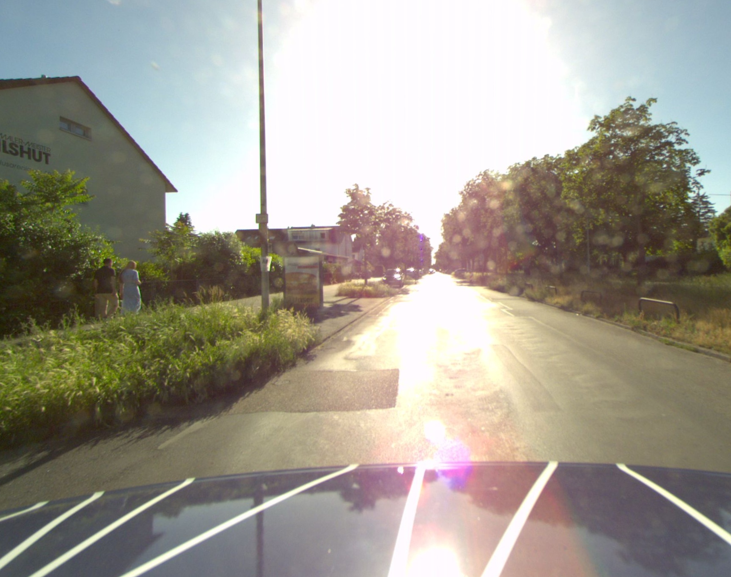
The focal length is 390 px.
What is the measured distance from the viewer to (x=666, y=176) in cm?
1146

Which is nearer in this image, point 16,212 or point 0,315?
point 0,315

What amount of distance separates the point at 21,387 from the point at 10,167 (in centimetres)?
1398

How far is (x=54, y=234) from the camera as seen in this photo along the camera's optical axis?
420 inches

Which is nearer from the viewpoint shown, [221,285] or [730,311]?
[730,311]

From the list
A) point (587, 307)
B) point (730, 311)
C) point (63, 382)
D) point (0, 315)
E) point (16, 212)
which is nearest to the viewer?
point (63, 382)

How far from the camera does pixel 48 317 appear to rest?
10868 mm

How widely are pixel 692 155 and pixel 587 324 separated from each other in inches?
292

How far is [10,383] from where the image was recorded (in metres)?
5.04

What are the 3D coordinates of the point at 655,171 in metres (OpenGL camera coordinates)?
(10.42, 4.17, -12.25)

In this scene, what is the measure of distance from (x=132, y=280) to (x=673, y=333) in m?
12.8

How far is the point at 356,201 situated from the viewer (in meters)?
22.5

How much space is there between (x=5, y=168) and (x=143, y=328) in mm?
11831

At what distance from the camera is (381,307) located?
669 inches

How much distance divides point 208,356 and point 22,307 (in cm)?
679

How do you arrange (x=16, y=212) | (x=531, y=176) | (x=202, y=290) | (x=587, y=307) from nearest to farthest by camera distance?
(x=16, y=212)
(x=587, y=307)
(x=202, y=290)
(x=531, y=176)

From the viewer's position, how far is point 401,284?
109 feet

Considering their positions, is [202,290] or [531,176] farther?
[531,176]

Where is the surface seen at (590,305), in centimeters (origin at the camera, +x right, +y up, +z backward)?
(764, -58, -1206)

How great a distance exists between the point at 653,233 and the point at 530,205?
18882 millimetres

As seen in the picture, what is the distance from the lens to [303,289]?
44.2ft

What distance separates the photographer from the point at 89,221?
17921 millimetres

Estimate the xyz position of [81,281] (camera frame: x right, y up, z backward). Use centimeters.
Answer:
(-737, 22, -1158)
